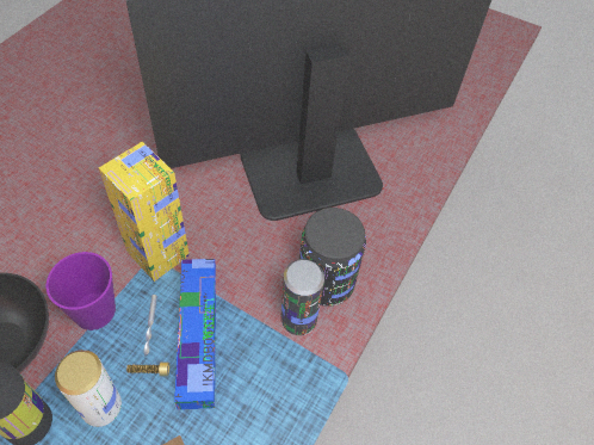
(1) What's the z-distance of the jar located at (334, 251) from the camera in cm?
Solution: roughly 78.6 cm
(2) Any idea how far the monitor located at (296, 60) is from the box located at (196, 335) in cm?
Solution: roughly 40.4 cm
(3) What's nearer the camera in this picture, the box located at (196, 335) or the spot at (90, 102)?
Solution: the box located at (196, 335)
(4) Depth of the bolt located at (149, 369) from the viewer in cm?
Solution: roughly 81.4 cm
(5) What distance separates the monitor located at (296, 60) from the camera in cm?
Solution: roughly 80.7 cm
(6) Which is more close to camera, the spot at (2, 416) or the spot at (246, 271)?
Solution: the spot at (2, 416)
